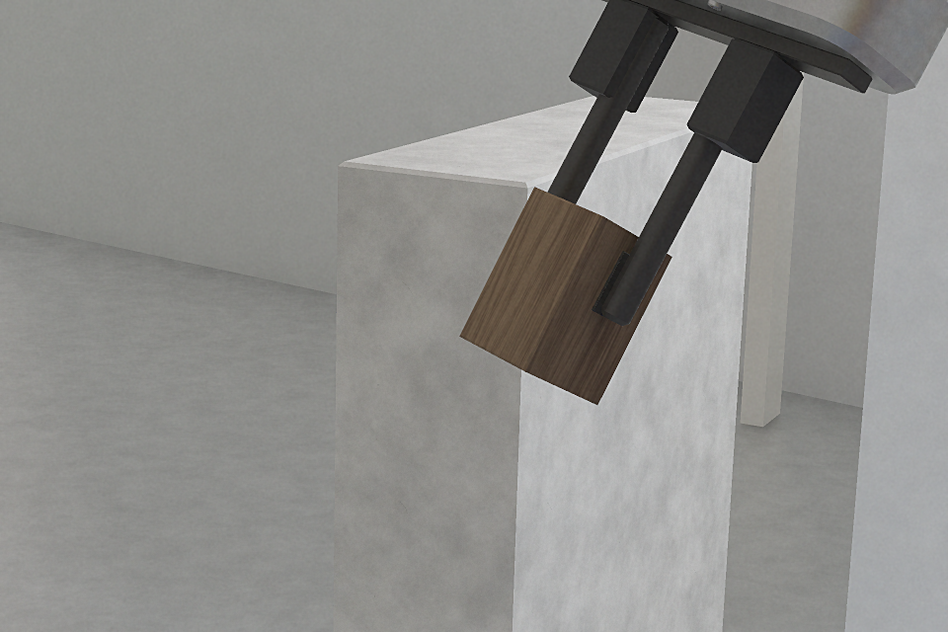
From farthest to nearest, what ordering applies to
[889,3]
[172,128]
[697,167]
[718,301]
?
[172,128]
[718,301]
[697,167]
[889,3]

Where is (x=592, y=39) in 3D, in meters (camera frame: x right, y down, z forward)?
(0.042, -0.097, 0.667)

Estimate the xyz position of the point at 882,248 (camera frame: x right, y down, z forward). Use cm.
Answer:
(46.8, -7.7, 217.1)

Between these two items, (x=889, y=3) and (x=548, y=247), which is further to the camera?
(x=548, y=247)

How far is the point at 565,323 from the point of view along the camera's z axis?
62.9cm

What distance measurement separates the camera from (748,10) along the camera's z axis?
606 mm

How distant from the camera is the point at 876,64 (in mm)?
593

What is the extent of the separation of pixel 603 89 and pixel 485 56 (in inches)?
151.89

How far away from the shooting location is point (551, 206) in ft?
2.096

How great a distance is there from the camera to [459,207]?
1.637 metres

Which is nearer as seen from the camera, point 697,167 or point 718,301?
point 697,167

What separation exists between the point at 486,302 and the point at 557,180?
5.3 centimetres

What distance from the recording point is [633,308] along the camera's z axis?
63.1 cm

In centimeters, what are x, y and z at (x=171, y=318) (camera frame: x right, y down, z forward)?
(-73.7, 0.6, 461.5)

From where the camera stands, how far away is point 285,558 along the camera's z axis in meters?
3.110

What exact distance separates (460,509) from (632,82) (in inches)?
42.17

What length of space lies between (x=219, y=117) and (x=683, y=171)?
14.779 feet

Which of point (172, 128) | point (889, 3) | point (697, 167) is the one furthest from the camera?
point (172, 128)

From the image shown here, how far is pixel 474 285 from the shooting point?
1.646 m

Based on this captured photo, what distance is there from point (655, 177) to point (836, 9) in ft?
4.226

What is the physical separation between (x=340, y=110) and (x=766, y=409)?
4.862 ft

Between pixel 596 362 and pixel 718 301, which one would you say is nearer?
pixel 596 362

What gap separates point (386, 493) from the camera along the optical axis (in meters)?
1.732
